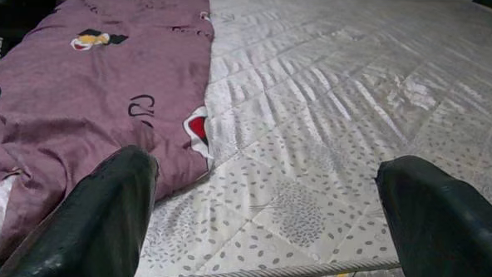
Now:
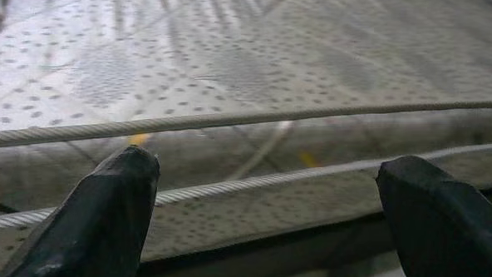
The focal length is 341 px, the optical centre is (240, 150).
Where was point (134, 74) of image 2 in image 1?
[320, 212]
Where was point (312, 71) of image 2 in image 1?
hidden
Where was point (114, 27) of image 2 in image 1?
[291, 164]
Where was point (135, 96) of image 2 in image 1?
[328, 234]
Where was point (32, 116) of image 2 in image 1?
[258, 254]
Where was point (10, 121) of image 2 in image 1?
[244, 259]
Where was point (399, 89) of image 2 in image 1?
out of view
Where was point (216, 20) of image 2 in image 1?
[370, 151]
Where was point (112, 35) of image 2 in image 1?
[292, 172]
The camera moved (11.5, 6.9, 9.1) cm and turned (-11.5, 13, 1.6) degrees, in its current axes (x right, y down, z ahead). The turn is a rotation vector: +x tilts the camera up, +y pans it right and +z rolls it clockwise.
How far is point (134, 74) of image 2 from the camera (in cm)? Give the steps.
Same point in image 1: (320, 212)
Lens distortion: small
Without the rotation = (320, 212) rotated by (11.5, -13, -1.6) degrees = (241, 141)
Parallax in x = 241 - 134 = 107 px
Pixels from centre = 241 - 240 = 1 px
Depth = (focal length · move right - pixels from centre · move ahead) / parallax = (341 · 11.5 - 1 · 9.1) / 107 = (3921.5 - 9.1) / 107 = 3912.4 / 107 = 36.6 cm
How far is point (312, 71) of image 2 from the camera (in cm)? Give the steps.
Same point in image 1: hidden, so can't triangulate
Depth ≈ 44.2 cm
